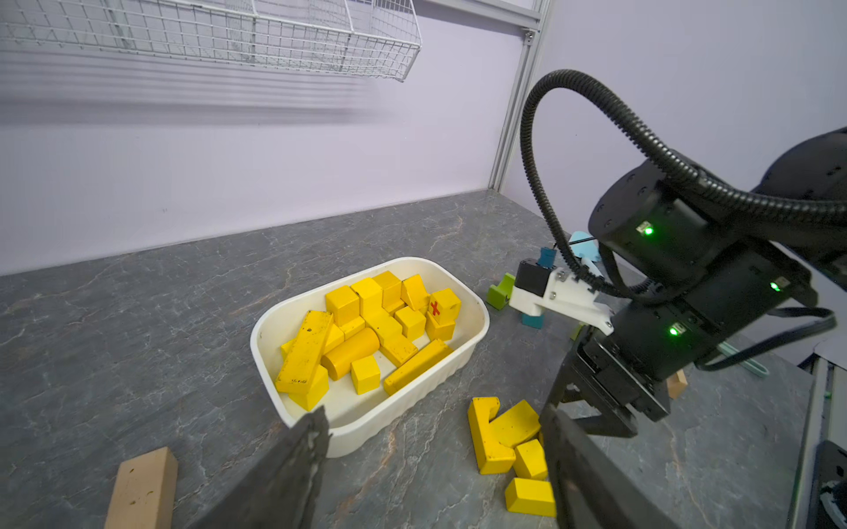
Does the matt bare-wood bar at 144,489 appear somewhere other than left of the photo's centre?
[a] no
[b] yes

a

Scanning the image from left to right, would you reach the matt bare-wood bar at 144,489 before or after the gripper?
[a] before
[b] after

a

